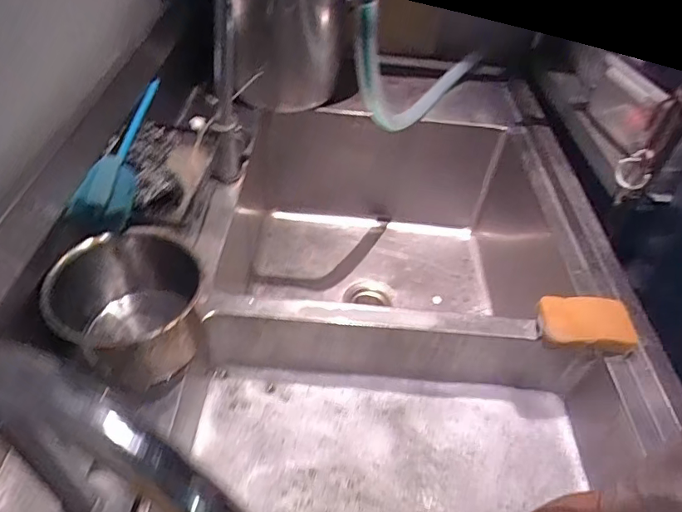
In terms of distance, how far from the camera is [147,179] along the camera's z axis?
0.61 m

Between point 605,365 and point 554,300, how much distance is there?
0.346 ft

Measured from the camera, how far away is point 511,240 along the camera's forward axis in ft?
4.08

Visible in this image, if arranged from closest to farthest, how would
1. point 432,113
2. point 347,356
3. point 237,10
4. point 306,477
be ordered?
1. point 306,477
2. point 347,356
3. point 237,10
4. point 432,113

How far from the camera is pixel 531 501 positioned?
2.040 ft

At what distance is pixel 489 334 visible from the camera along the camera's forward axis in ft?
2.10

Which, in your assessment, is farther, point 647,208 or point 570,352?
point 647,208

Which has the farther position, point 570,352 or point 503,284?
point 503,284

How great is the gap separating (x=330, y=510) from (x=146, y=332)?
0.31m

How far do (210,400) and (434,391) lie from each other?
0.32 metres

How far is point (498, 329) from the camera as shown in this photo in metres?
0.64

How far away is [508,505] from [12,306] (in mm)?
598

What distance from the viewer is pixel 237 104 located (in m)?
1.09

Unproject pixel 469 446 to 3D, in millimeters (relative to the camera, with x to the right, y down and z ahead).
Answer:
(172, 255, 661)

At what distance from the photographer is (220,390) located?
68.4 centimetres

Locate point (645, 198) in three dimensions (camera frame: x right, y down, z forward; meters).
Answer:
(0.492, -0.093, 0.805)

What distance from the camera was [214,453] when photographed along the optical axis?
616mm

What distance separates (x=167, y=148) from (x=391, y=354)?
0.45 meters

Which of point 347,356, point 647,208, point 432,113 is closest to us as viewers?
point 347,356

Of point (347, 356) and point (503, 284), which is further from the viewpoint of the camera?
point (503, 284)

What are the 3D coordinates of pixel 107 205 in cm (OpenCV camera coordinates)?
(-25.6, -5.5, 53.5)

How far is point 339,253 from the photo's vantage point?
1.21 m

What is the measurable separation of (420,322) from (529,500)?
258mm
